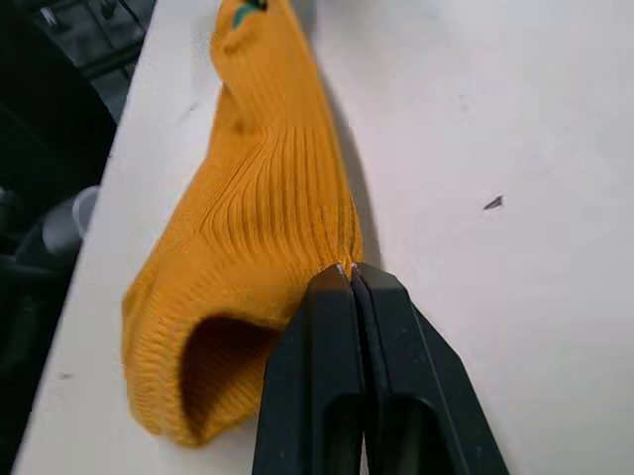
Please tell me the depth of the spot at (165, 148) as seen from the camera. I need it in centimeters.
17.9 cm
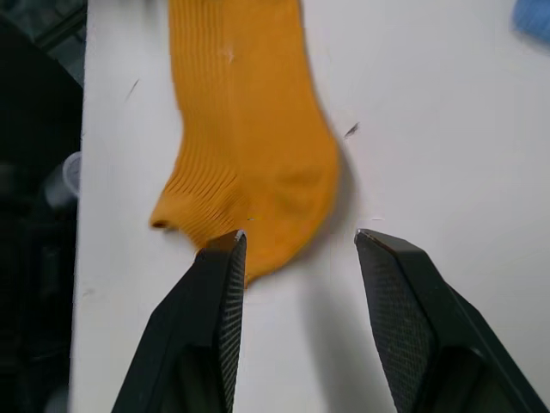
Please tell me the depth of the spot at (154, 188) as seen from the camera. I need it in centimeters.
17.4 cm
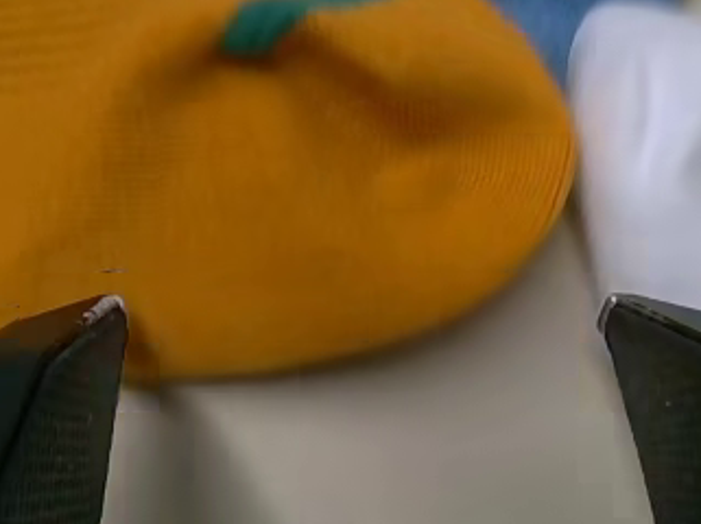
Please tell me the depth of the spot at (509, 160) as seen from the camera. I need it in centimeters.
11.4 cm
